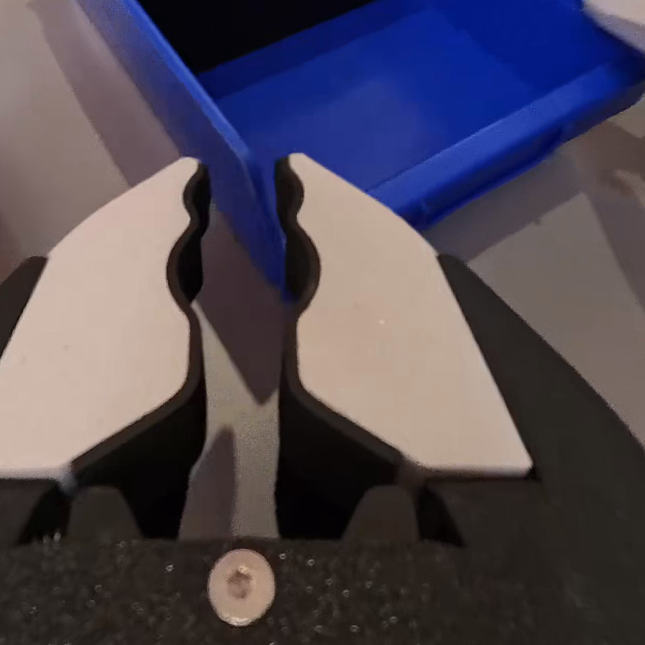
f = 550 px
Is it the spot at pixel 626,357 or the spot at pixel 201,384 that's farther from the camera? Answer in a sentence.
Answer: Between the spot at pixel 626,357 and the spot at pixel 201,384, the one lying at greater depth is the spot at pixel 626,357.
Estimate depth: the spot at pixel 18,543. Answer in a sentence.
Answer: The spot at pixel 18,543 sits 0.058 m from the camera.
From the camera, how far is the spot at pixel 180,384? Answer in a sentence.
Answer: From where the picture was taken, the spot at pixel 180,384 is about 0.073 m away.
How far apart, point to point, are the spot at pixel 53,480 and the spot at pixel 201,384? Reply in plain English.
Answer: Straight-line distance, the spot at pixel 53,480 to the spot at pixel 201,384: 0.022 m.
